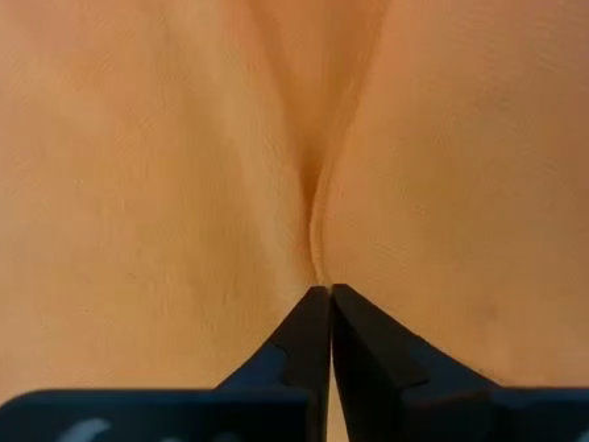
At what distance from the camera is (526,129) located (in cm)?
14.1

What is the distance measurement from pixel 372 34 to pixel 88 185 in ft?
0.38

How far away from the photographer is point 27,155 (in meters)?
0.16

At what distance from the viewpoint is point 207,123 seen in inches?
6.07

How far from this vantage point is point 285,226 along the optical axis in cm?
15.5

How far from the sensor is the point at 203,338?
0.16 meters

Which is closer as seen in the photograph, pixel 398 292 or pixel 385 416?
pixel 385 416

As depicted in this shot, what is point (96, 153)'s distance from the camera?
0.522 ft

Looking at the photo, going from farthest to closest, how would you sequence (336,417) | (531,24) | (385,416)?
(336,417) > (531,24) > (385,416)

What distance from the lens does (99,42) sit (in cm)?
15.5

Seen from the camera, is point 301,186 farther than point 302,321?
Yes

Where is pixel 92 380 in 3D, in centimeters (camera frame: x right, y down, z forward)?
(-8.2, 6.5, 16.9)

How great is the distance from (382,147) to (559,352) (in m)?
0.10

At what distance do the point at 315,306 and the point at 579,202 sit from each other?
0.348ft

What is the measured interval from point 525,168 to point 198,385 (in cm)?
14.3

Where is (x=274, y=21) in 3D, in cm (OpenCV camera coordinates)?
(-0.7, -6.8, 14.7)

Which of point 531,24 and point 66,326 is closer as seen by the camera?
point 531,24

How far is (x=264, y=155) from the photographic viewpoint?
153 millimetres

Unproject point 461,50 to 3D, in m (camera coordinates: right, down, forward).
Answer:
(0.054, -0.055, 0.139)

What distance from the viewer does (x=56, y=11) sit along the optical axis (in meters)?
0.15

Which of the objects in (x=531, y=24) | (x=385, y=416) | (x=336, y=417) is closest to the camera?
(x=385, y=416)

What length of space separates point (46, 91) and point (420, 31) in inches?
5.36

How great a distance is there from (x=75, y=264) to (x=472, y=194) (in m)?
0.15
